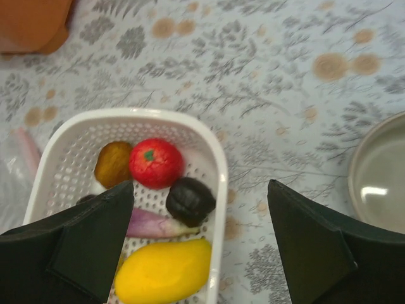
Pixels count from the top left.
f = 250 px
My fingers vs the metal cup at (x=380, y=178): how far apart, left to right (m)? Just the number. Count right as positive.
+0.193
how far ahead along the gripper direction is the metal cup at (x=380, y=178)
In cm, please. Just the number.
7.1
